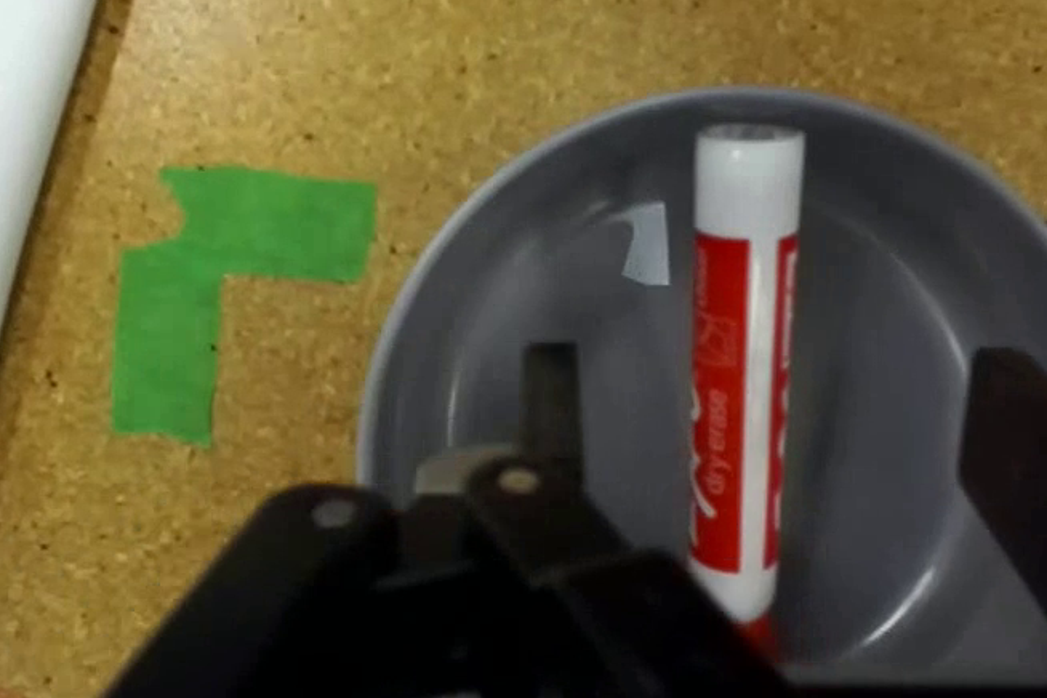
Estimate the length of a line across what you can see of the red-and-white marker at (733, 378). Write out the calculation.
Actual size: about 1.6 cm
Endpoints: (692, 376), (788, 381)
Size in pixels = sqrt((788 - 692)^2 + (381 - 376)^2) = 96 px
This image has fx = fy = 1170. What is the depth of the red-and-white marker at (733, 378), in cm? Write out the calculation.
Depth = focal length * actual size / size in pixels = 1170 * 1.6 / 96 = 19.5 cm
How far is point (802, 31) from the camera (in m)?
0.242
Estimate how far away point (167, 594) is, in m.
0.245
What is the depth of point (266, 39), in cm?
24.7
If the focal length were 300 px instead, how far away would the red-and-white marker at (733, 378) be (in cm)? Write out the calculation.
Depth = focal length * actual size / size in pixels = 300 * 1.6 / 96 = 5.0 cm
